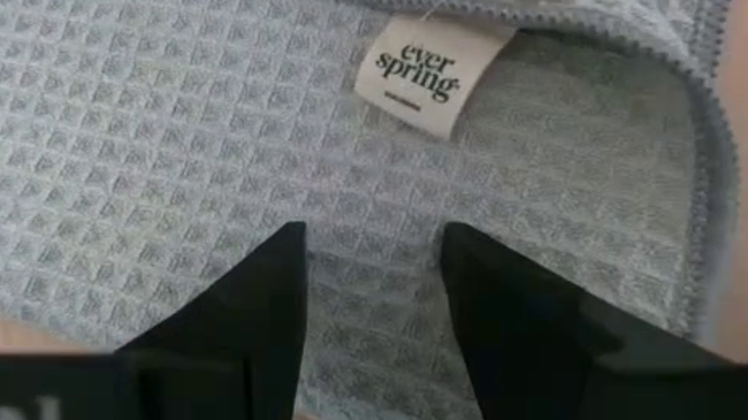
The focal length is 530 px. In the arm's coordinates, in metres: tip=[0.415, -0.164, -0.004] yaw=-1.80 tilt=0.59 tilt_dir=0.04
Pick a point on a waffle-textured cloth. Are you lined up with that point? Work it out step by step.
Waffle-textured cloth: at (84, 41)
Where the gripper would land: (368, 261)
Offset right in the picture ≈ -0.068 m
Offset up in the picture ≈ 0.054 m
Picture right, in the arm's axes = (cos(yaw), sin(yaw)) = (cos(-1.80), sin(-1.80)) = (-0.227, -0.974)
Picture up, in the arm's axes = (-sin(yaw), cos(yaw)) = (0.974, -0.227)
Move = offset right × picture right + offset up × picture up = -0.068 × (-0.227, -0.974) + 0.054 × (0.974, -0.227) = (0.068, 0.054) m
Goal = tip + move = (0.415, -0.164) + (0.068, 0.054) = (0.483, -0.110) m
Length of the move = √(0.068² + 0.054²) = 0.087 m
Lined up (within 0.02 m)? 0.087 ≥ 0.02, so no
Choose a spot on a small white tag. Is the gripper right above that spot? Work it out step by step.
Small white tag: at (428, 57)
Where the gripper would land: (368, 261)
Offset right in the picture ≈ 0.014 m
Offset up in the picture ≈ 0.041 m
Picture right, in the arm's axes = (cos(yaw), sin(yaw)) = (cos(-1.80), sin(-1.80)) = (-0.227, -0.974)
Picture up, in the arm's axes = (-sin(yaw), cos(yaw)) = (0.974, -0.227)
Move = offset right × picture right + offset up × picture up = 0.014 × (-0.227, -0.974) + 0.041 × (0.974, -0.227) = (0.037, -0.023) m
Goal = tip + move = (0.415, -0.164) + (0.037, -0.023) = (0.452, -0.187) m
Length of the move = √(0.037² + (-0.023)²) = 0.044 m
Lined up (within 0.02 m)? 0.044 ≥ 0.02, so no
